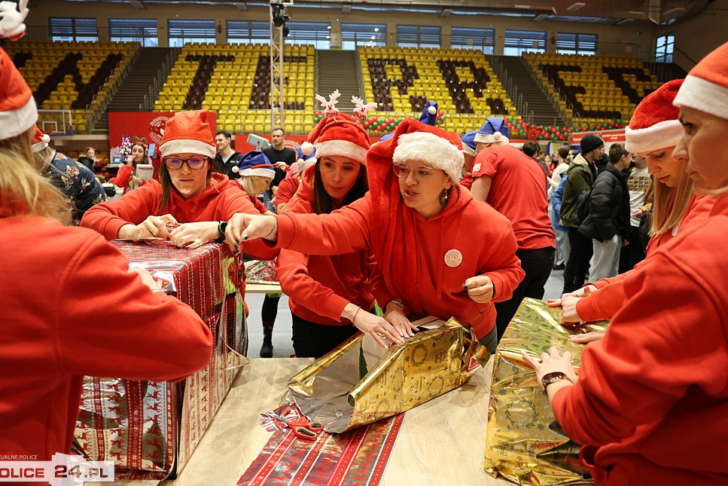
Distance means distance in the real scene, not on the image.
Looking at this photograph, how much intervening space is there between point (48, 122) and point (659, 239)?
52.2 ft

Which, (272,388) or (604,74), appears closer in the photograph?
(272,388)

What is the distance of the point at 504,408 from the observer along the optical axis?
1.31 meters

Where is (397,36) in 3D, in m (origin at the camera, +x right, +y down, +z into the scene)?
(1.26, -7.70, 19.82)

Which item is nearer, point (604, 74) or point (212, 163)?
point (212, 163)

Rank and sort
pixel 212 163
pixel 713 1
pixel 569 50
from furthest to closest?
pixel 569 50 > pixel 713 1 > pixel 212 163

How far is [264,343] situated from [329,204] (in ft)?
6.61

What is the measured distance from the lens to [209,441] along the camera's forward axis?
1.47 m

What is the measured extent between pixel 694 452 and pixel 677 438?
0.03 metres

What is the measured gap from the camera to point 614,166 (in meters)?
5.19

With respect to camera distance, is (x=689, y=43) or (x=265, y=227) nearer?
(x=265, y=227)

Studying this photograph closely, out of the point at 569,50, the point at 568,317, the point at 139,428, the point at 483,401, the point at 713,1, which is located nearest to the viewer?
the point at 139,428

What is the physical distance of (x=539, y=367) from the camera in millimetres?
1132

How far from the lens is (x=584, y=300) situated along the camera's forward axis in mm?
1431

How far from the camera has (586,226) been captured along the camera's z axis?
5.13 meters

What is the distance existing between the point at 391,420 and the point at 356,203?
749mm

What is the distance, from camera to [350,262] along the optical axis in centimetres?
209

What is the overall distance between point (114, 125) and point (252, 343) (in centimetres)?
1232

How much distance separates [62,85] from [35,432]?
60.9ft

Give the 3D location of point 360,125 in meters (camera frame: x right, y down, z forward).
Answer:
(-0.02, -0.49, 2.19)

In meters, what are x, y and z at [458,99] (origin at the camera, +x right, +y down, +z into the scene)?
(3.01, -4.58, 17.01)

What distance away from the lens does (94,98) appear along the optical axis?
15.9 meters

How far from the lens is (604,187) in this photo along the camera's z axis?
195 inches
